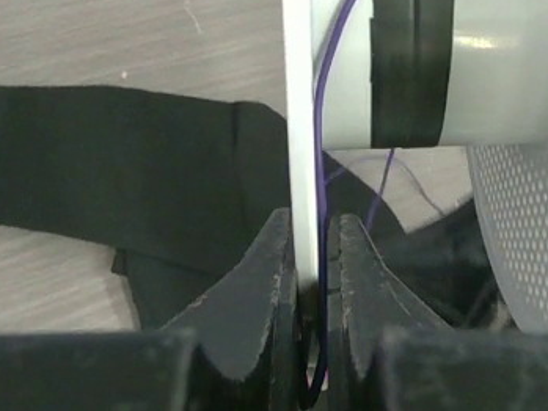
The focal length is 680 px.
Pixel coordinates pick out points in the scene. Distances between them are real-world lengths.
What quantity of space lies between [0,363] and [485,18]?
0.151 metres

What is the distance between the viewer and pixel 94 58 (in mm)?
584

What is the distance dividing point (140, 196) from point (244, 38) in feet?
0.598

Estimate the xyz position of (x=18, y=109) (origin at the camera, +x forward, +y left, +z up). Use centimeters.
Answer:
(55.4, 20.5, 7.8)

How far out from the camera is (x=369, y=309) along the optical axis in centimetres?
9.0

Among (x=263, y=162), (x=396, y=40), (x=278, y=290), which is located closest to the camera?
(x=278, y=290)

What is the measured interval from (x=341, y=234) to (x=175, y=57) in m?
0.509

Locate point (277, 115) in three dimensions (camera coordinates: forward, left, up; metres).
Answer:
(0.608, -0.003, 0.082)

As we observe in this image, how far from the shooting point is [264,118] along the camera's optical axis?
605mm

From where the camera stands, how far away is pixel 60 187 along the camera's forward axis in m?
0.545

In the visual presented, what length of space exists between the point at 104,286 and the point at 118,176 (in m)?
0.087

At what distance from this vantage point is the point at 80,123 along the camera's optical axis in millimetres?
564

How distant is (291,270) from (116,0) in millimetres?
549

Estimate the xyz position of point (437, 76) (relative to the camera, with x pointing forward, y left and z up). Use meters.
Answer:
(0.168, -0.041, 0.033)

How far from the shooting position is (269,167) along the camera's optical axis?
23.34 inches

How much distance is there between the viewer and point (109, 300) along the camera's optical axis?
1.782ft

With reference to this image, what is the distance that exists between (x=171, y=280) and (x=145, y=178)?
0.293ft

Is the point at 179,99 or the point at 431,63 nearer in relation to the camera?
the point at 431,63

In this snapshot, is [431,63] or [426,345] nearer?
[426,345]

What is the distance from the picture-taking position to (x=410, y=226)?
62.8 cm

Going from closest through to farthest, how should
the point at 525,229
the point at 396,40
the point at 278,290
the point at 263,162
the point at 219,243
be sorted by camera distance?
the point at 278,290
the point at 396,40
the point at 525,229
the point at 219,243
the point at 263,162

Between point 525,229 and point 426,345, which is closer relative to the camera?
point 426,345

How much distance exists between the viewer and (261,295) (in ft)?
0.313
